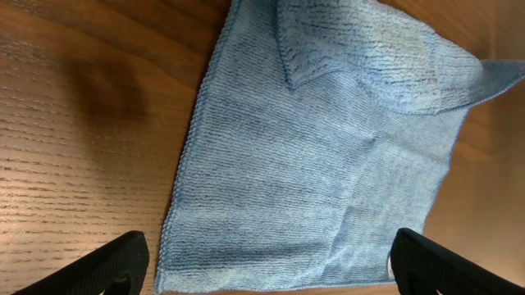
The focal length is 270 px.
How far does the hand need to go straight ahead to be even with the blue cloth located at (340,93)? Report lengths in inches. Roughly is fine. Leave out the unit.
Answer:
5
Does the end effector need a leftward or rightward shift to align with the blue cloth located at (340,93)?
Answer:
right
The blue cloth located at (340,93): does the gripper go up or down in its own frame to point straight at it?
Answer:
up
